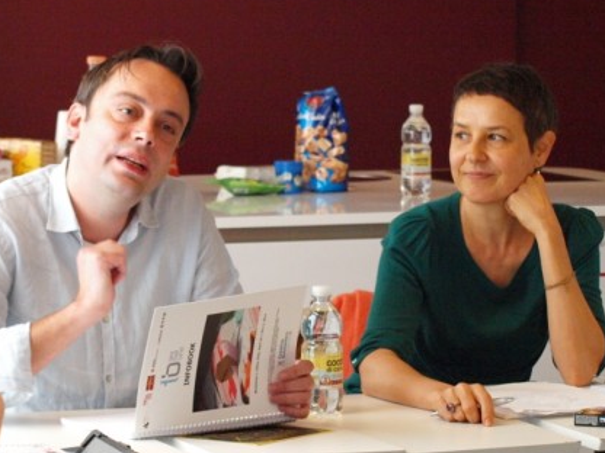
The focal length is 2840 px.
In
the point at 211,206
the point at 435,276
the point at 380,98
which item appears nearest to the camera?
the point at 435,276

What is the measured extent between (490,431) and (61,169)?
4.02 ft

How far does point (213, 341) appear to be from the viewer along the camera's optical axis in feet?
15.3

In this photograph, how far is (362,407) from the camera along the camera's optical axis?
17.4ft

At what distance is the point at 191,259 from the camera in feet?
18.8

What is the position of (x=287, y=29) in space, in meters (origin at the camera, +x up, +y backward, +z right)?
(0.81, -11.75, -0.06)

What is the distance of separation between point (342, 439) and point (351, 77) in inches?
286

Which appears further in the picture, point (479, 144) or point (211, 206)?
point (211, 206)

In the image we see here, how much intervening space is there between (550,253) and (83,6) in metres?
5.97

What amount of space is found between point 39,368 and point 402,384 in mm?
697

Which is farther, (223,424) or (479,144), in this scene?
(479,144)

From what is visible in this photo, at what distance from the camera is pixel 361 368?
5495mm

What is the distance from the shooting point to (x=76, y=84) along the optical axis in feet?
37.3

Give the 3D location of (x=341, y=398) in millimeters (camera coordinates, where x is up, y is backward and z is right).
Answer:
(-318, -5241, 71)

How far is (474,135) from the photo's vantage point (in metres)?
5.84

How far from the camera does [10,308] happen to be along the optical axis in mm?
5478

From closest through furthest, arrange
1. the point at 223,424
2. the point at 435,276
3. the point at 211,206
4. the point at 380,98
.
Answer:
the point at 223,424
the point at 435,276
the point at 211,206
the point at 380,98

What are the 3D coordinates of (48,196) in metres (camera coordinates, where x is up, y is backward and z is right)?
(0.06, -5.56, -0.50)

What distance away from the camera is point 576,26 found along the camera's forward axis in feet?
40.7

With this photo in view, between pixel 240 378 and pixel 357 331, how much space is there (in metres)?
1.52

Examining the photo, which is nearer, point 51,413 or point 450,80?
point 51,413

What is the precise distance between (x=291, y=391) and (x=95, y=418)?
1.33 ft

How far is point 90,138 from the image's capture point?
18.2ft
